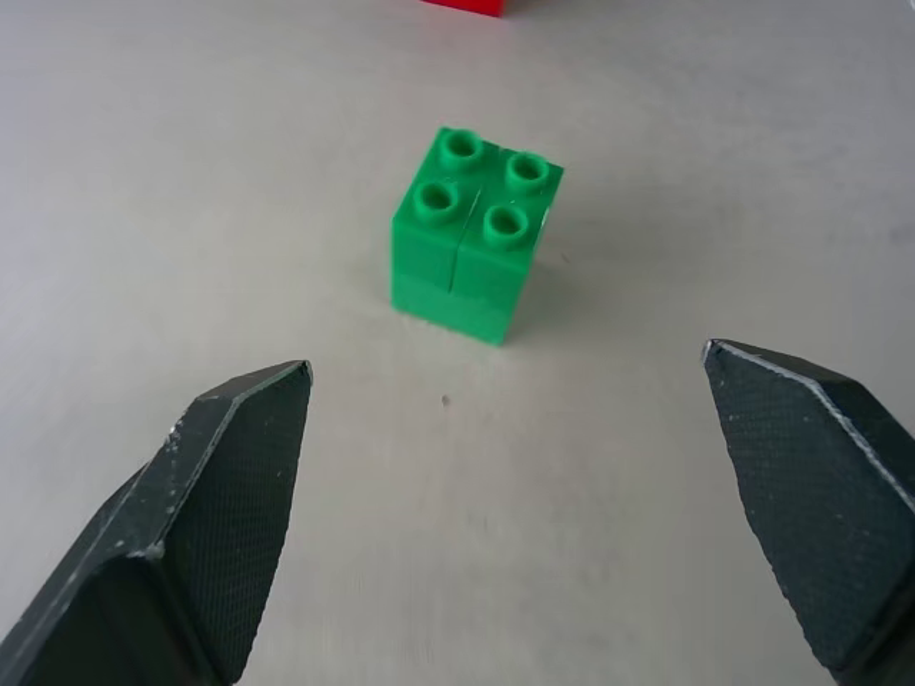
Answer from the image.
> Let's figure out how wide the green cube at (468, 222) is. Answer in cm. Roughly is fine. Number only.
3
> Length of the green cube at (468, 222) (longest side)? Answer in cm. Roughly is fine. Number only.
5
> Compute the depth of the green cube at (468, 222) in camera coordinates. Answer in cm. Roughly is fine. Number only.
12
